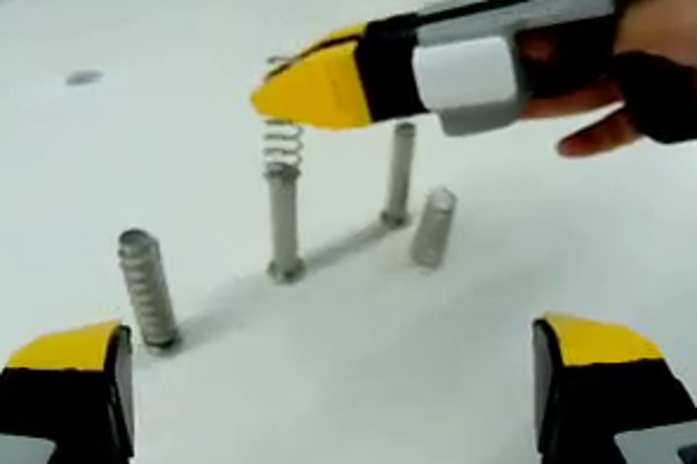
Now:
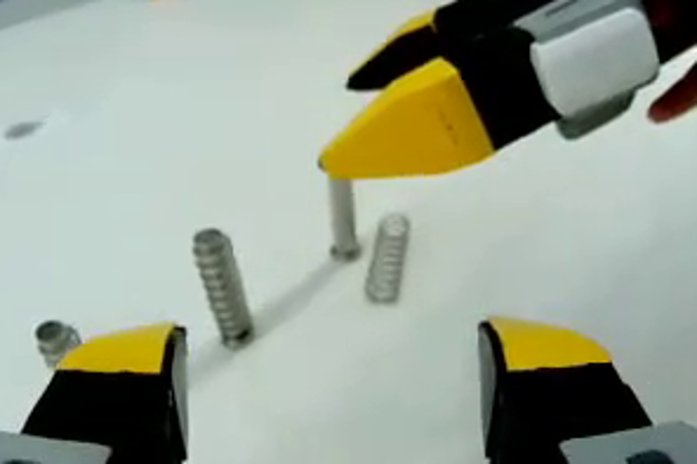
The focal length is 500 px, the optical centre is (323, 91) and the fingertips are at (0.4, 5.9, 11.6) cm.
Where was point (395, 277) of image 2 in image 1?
[439, 244]
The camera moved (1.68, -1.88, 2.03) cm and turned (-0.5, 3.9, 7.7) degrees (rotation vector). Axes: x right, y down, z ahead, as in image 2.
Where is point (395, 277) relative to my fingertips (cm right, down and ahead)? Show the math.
Same point in image 1: (439, 244)
Lens distortion: small
Without the rotation = (439, 244) rotated by (0.5, -3.9, -7.7) degrees = (422, 223)
Shift in y = 223 − 277 = -54 px
Pixels from centre = 223 − 91 = 132 px
Depth = (focal length × move down − pixels from centre × move ahead) ÷ shift = (500 × (-1.88) − 132 × 2.03) ÷ (-54) = (-940 − 267.96) ÷ (-54) = -1207.96 ÷ (-54) = 22.4 cm
Right of the camera ≈ 3.4 cm
Down from the camera ≈ 8.8 cm
From the fingertips = (right, down, depth) − fingertips = (3.4, 8.8, 22.4) − (0.4, 5.9, 11.6) = (3.0, 2.9, 10.8) cm
Is that point where the fingertips would close? no
